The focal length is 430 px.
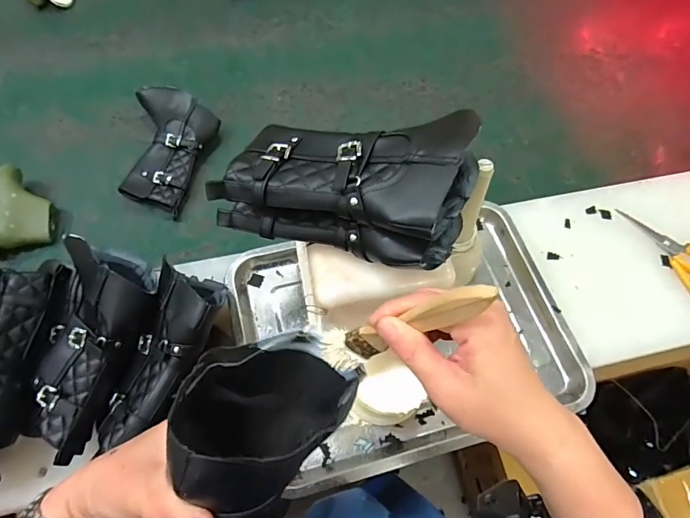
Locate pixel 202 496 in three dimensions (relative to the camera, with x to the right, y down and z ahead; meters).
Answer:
(-0.074, 0.123, 0.222)

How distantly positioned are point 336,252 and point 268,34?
0.648 metres

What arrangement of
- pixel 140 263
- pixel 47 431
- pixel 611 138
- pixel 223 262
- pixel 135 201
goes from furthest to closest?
pixel 611 138 → pixel 135 201 → pixel 223 262 → pixel 140 263 → pixel 47 431

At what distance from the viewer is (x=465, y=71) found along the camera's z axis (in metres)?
0.805

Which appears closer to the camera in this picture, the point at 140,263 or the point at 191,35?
the point at 140,263

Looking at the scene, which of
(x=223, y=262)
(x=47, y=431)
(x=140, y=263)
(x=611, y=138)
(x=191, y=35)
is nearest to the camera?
(x=47, y=431)

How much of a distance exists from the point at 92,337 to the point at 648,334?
649 millimetres

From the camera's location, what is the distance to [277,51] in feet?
2.718

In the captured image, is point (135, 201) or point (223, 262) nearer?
point (223, 262)

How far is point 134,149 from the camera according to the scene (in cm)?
71.5

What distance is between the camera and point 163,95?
70.2 cm

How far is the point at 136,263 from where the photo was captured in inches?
20.02

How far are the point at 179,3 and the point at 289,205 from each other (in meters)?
0.768

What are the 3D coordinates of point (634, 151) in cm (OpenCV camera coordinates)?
(49.9, -18.6, 74.1)

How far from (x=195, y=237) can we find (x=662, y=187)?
696 millimetres

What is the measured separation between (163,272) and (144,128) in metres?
0.372

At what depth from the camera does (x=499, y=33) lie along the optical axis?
2.783ft

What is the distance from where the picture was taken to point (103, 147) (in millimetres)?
712

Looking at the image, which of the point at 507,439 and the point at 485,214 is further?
the point at 485,214

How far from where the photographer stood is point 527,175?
70.5 cm

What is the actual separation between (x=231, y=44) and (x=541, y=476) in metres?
0.851

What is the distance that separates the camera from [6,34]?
33.08 inches

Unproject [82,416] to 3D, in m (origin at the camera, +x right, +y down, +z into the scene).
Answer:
(-0.269, 0.161, 0.440)
